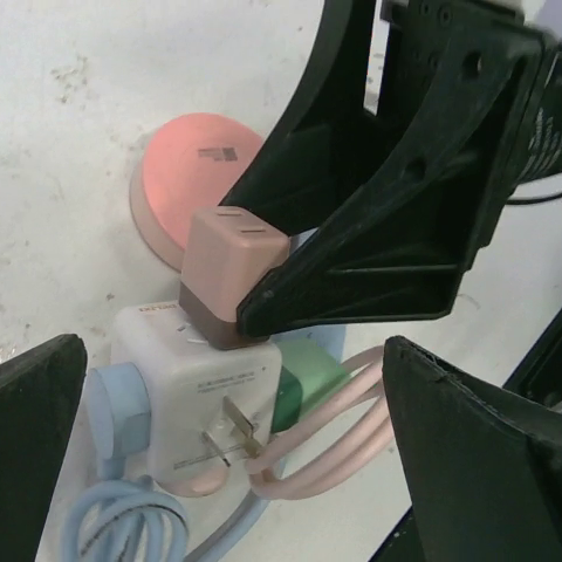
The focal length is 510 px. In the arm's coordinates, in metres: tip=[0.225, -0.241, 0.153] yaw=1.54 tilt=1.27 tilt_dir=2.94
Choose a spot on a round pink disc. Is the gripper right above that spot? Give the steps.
Round pink disc: pixel (201, 149)
Going straight down, the gripper lands at: (182, 366)
Gap right in the picture ~ 0.031 m
Gap up in the picture ~ 0.144 m
Picture right, in the arm's axes = (cos(yaw), sin(yaw)) = (cos(1.54), sin(1.54)) = (0.031, 1.000)
Picture up, in the arm's axes = (-sin(yaw), cos(yaw)) = (-1.000, 0.031)
Move = gap right * picture right + gap up * picture up = 0.031 * (0.031, 1.000) + 0.144 * (-1.000, 0.031) = (-0.143, 0.035) m
New position = tip + move = (0.225, -0.241) + (-0.143, 0.035) = (0.082, -0.206) m
Distance to move = sqrt((-0.143)**2 + 0.035**2) = 0.147 m
Lined up (within 0.02 m)? 0.147 >= 0.02, so no
